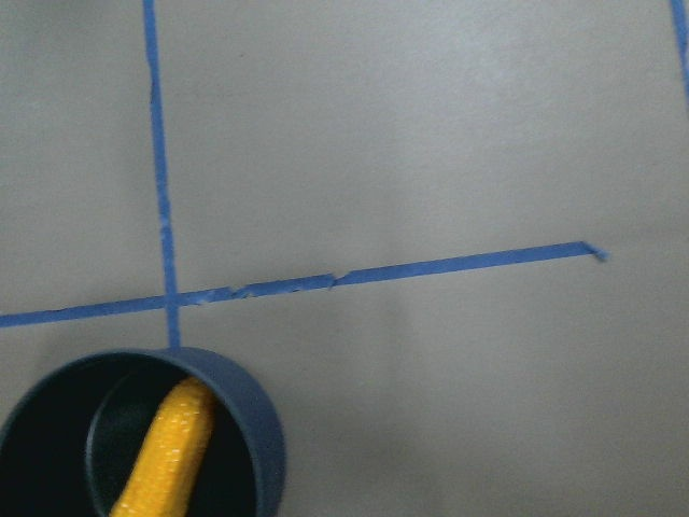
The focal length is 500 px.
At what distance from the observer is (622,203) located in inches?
14.01

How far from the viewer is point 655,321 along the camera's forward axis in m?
0.35

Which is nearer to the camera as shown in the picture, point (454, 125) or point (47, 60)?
point (454, 125)

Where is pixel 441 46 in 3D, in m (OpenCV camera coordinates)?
(0.074, -0.161, 0.382)

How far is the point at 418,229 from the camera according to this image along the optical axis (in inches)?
14.69

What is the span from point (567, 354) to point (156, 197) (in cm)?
33.4

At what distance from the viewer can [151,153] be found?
0.40 metres

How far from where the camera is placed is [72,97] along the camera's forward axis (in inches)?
16.35

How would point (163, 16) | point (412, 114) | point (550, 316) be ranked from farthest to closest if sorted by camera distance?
point (163, 16)
point (412, 114)
point (550, 316)

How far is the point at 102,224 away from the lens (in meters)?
0.40

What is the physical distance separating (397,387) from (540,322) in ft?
0.37

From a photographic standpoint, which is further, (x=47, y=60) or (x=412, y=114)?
(x=47, y=60)

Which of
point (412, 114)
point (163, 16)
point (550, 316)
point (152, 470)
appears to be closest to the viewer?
point (152, 470)

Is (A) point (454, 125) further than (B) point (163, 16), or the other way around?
(B) point (163, 16)

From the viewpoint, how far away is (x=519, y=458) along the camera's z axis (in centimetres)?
35.2

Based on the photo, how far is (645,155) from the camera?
0.36m

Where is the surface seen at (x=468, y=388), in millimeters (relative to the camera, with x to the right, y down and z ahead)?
(89, 95, 360)

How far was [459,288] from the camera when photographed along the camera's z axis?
0.37 meters

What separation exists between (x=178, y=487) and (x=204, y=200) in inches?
8.15

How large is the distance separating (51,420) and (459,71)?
391 millimetres

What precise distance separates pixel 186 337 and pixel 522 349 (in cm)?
25.2

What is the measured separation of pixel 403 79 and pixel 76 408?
349 millimetres

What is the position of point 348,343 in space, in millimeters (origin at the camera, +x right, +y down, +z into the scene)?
(2, 64, 372)
